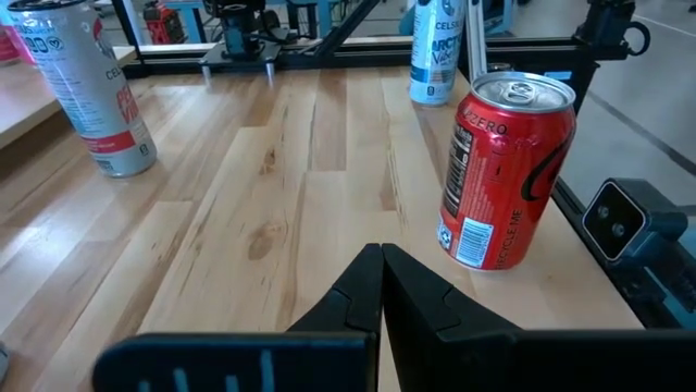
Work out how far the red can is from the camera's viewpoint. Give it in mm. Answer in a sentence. From the lens, the red can is about 194 mm away.
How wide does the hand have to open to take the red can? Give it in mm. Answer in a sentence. The width of the red can is 60 mm.
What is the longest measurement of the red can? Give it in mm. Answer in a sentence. A ruler laid along the red can would read about 128 mm.
